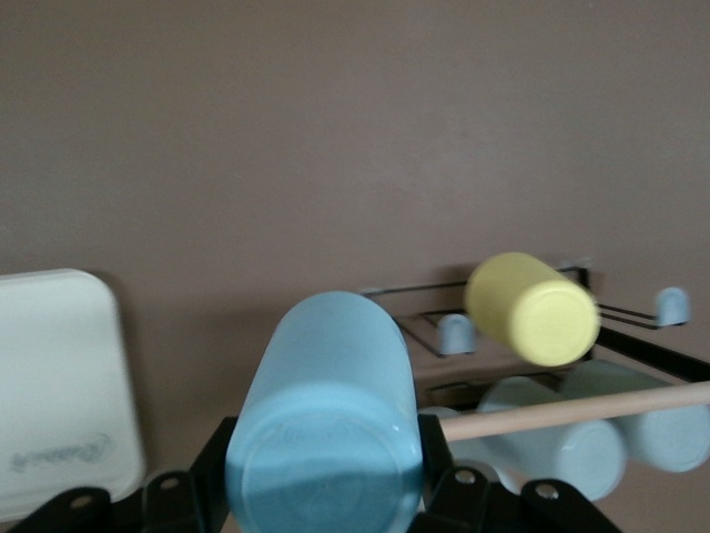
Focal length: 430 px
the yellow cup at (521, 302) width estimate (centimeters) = 6.0
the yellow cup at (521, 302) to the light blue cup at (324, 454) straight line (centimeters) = 19.1
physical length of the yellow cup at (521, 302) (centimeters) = 10.2
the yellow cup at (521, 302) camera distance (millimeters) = 276
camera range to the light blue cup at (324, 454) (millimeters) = 127
